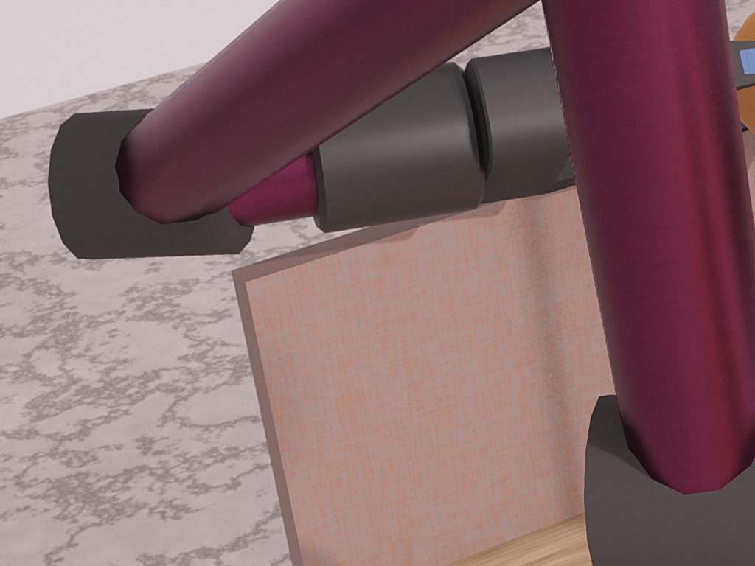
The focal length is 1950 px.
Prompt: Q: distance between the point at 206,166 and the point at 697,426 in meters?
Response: 0.252

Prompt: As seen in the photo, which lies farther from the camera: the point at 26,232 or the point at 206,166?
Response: point at 26,232

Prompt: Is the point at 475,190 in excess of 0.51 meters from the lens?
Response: Yes

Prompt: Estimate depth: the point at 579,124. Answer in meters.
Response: 0.578

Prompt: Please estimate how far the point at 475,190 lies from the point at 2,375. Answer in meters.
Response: 2.673

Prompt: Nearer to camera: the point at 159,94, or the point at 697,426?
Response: point at 697,426

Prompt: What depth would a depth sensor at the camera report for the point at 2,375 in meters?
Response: 3.457

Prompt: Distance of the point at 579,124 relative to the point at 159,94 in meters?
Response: 4.426

